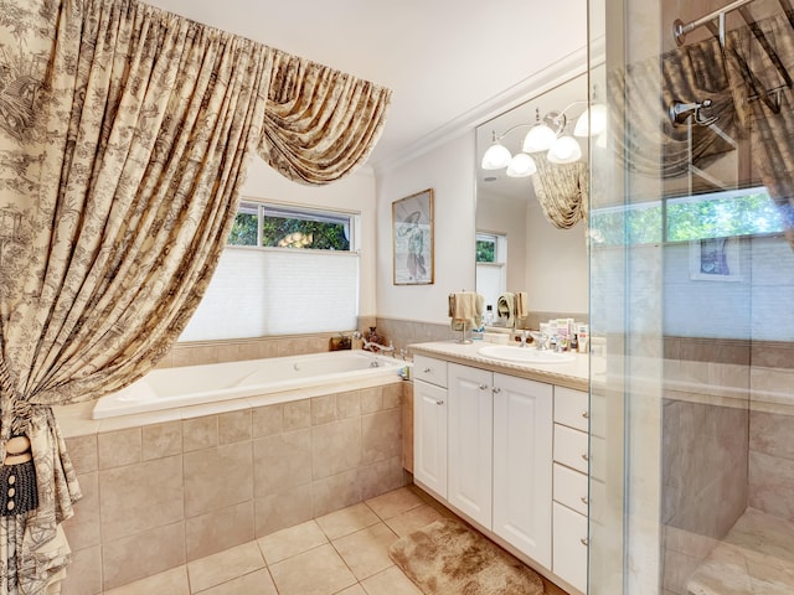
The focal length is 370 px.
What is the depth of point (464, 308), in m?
2.36
